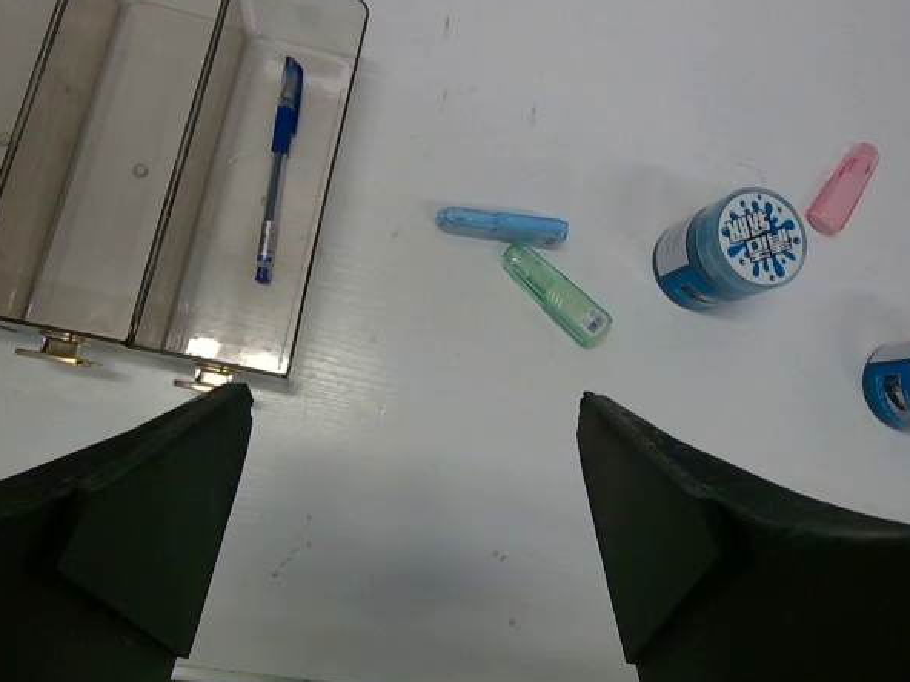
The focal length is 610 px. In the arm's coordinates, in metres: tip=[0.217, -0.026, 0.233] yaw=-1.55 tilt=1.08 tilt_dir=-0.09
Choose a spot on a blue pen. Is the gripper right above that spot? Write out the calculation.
Blue pen: at (292, 76)
Where the gripper would land: (352, 430)
Gap right in the picture ≈ -0.045 m
Gap up in the picture ≈ 0.222 m
Picture right, in the arm's axes = (cos(yaw), sin(yaw)) = (cos(-1.55), sin(-1.55)) = (0.021, -1.000)
Picture up, in the arm's axes = (-sin(yaw), cos(yaw)) = (1.000, 0.021)
Move = gap right × picture right + gap up × picture up = -0.045 × (0.021, -1.000) + 0.222 × (1.000, 0.021) = (0.221, 0.050) m
Goal = tip + move = (0.217, -0.026) + (0.221, 0.050) = (0.438, 0.024) m
Length of the move = √(0.221² + 0.050²) = 0.227 m
Lined up (within 0.02 m)? 0.227 ≥ 0.02, so no
